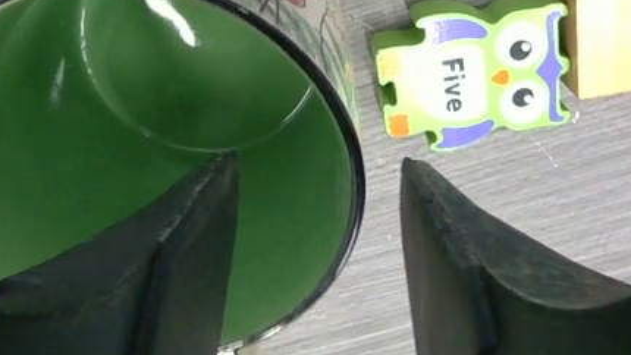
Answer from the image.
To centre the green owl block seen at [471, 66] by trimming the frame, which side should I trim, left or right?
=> left
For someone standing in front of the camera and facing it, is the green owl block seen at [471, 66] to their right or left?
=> left
